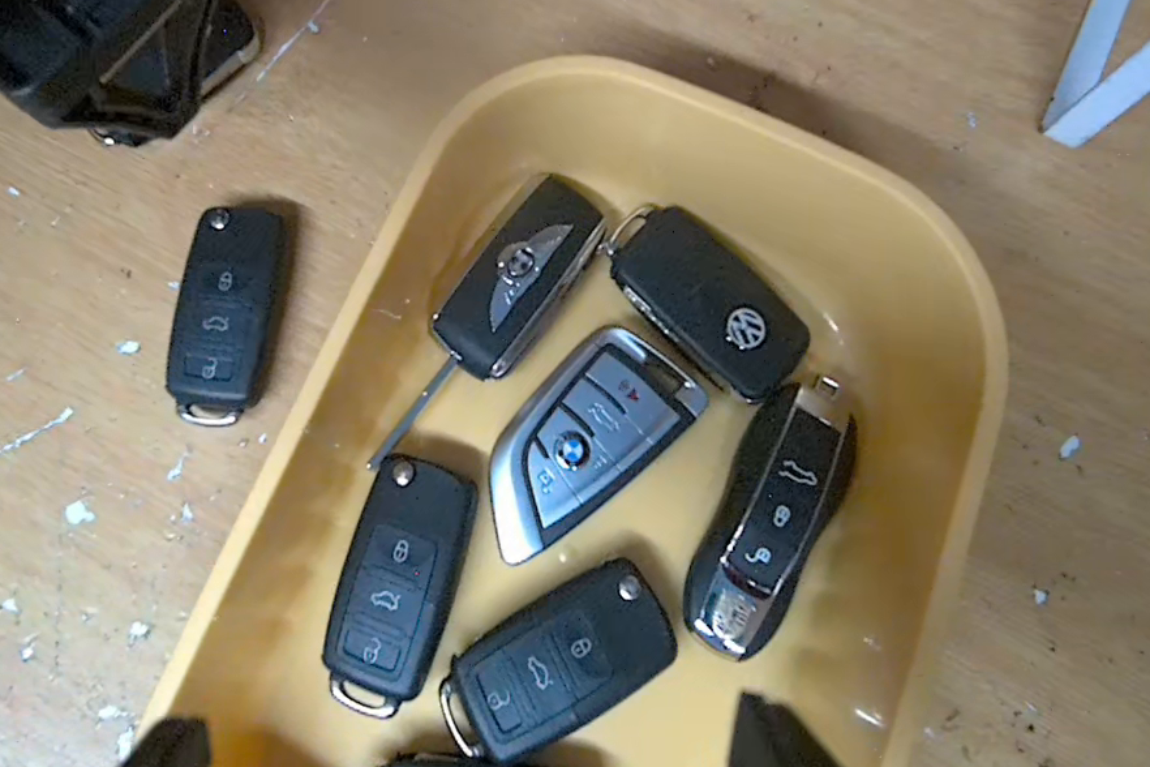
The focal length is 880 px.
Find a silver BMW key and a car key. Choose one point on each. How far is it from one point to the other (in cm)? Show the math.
Silver BMW key: pixel (619, 401), depth ≈ 27.7 cm
Car key: pixel (584, 645), depth ≈ 25.5 cm
Gap in the image plane ≈ 6.4 cm
Depth gap = 27.7 - 25.5 = 2.2 cm
Total distance = √(gap in the image plane² + depth gap²) = √(6.4² + 2.2²) = 6.8 cm
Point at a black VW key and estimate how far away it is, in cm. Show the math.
Position in the image: (420, 509)
Opposite edges: (343, 571), (450, 605)
Span in pixels = √((450 - 343)² + (605 - 571)²) = 112 px
Real span ≈ 3.4 cm
Depth = focal length · real span / span in pixels = 880 · 3.4 / 112 = 26.7 cm
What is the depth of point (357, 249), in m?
0.31
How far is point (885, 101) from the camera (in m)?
0.32
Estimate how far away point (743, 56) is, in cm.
32.9
